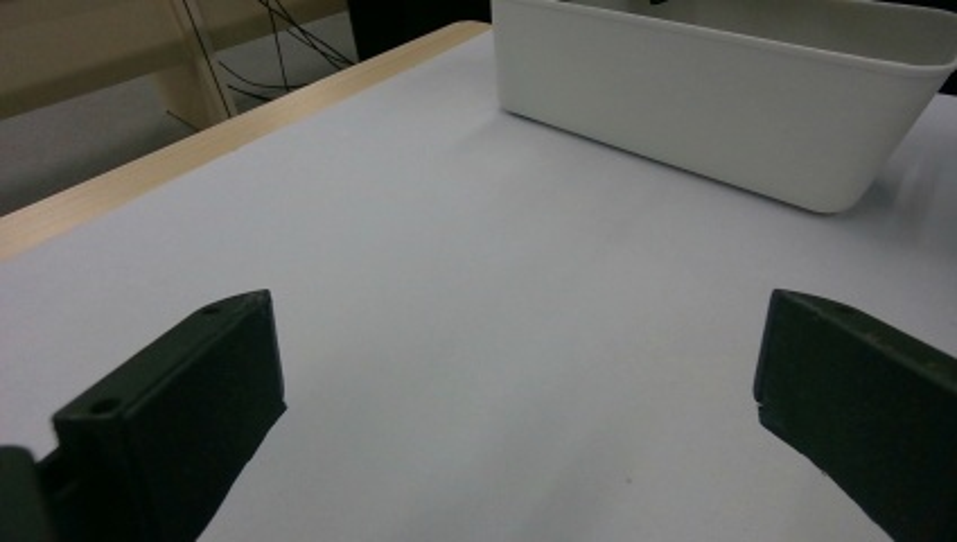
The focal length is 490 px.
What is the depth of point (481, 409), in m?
0.214
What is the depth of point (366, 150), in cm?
37.8
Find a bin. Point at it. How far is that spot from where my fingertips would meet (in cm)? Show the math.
Where the fingertips would meet: at (520, 303), depth ~ 11.4 cm
Bin: at (725, 102), depth ~ 29.3 cm
Ahead = object depth - fingertip depth = 29.3 - 11.4 = 17.9 cm
Right of the fingertips ~ 13.9 cm
Down from the fingertips ~ -10.9 cm
Total distance = sqrt(ahead**2 + right**2 + down**2) = sqrt(17.9**2 + 13.9**2 + (-10.9)**2) = 25.1 cm
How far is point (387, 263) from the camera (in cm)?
28.3
